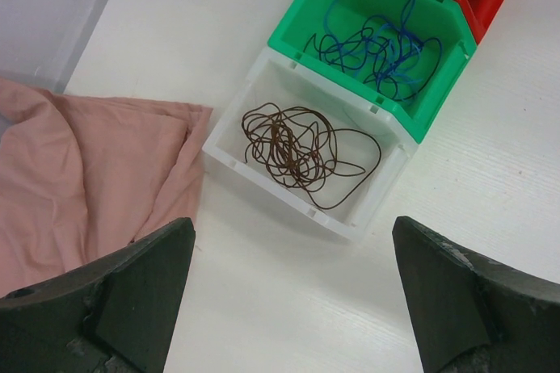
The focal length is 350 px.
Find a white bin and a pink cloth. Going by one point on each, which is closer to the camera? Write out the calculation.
White bin: pixel (280, 82), depth ≈ 36.4 cm
Pink cloth: pixel (93, 178), depth ≈ 42.1 cm
Compare the depths: 36.4 < 42.1
Closer: white bin
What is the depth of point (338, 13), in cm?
40.9
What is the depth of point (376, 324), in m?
0.38
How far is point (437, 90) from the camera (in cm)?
35.3
